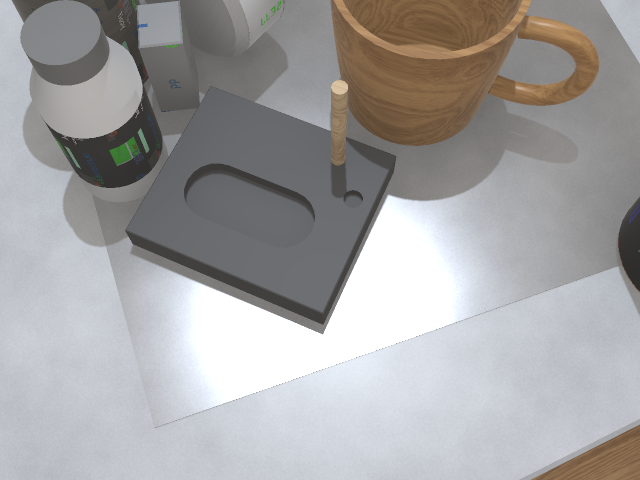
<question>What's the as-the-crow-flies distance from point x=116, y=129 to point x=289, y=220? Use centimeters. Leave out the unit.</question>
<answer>8.7</answer>
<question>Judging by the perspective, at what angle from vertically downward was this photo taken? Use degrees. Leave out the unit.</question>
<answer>24</answer>
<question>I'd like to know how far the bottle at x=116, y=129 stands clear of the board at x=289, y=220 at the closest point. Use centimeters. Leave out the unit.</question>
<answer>0.4</answer>
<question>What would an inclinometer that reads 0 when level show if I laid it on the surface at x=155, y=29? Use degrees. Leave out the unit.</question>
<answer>0</answer>
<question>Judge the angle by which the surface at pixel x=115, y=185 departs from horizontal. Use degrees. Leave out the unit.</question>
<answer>89</answer>
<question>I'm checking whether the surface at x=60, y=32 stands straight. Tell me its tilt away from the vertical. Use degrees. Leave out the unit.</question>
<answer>90</answer>
